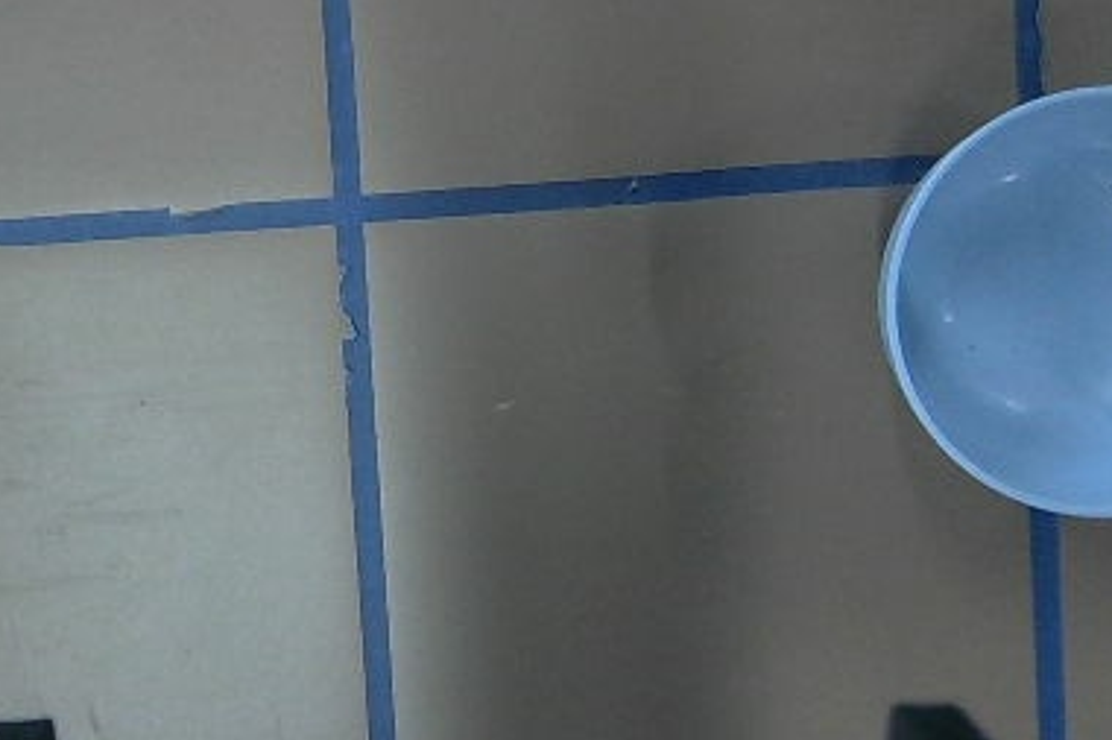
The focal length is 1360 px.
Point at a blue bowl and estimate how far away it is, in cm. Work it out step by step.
Position in the image: (1084, 288)
Edges: (1084, 89), (1084, 513)
Size in the image = 513 − 89 = 424 px
Physical size ≈ 13.3 cm
Depth = focal length × physical size / size in the image = 1360 × 13.3 / 424 = 42.7 cm
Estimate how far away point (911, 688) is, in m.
0.49
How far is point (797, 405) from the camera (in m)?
0.48
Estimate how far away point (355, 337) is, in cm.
48.6
